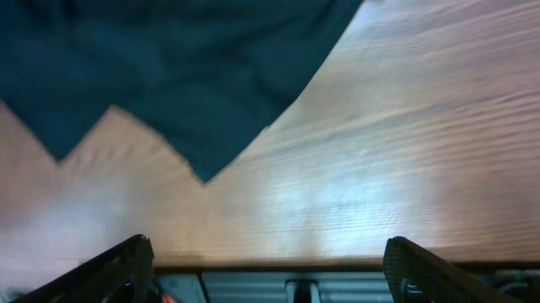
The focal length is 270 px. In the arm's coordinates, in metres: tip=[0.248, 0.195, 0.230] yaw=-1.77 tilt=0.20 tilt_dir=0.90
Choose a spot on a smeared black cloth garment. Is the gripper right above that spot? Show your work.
Smeared black cloth garment: at (203, 64)
Going straight down, the gripper lands at: (305, 112)
Error right in the image ≈ -0.121 m
Error up in the image ≈ 0.053 m
Image right, in the arm's axes = (cos(yaw), sin(yaw)) = (cos(-1.77), sin(-1.77)) = (-0.198, -0.980)
Image up, in the arm's axes = (-sin(yaw), cos(yaw)) = (0.980, -0.198)
Move = error right × image right + error up × image up = -0.121 × (-0.198, -0.980) + 0.053 × (0.980, -0.198) = (0.076, 0.108) m
Target = tip + move = (0.248, 0.195) + (0.076, 0.108) = (0.324, 0.303) m
Length of the move = √(0.076² + 0.108²) = 0.132 m
Lined up (within 0.02 m)? 0.132 ≥ 0.02, so no
